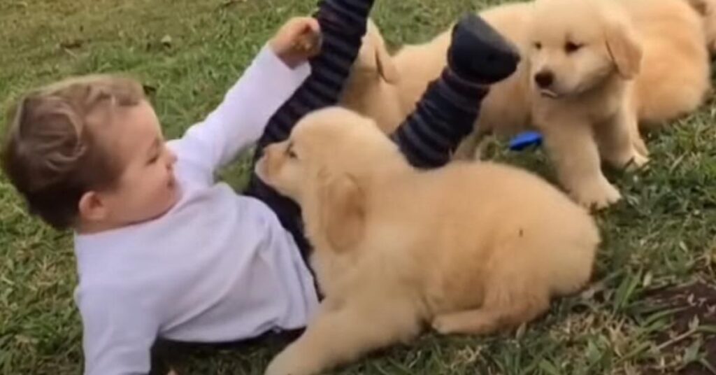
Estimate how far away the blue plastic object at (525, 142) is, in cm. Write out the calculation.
Edges: (508, 145), (542, 136)
True span ≈ 10.0 cm
Apparent span = sqrt((542 - 508)^2 + (145 - 136)^2) = 35 px
Focal length ≈ 1410 px
Depth = focal length * true span / apparent span = 1410 * 10.0 / 35 = 402.9 cm
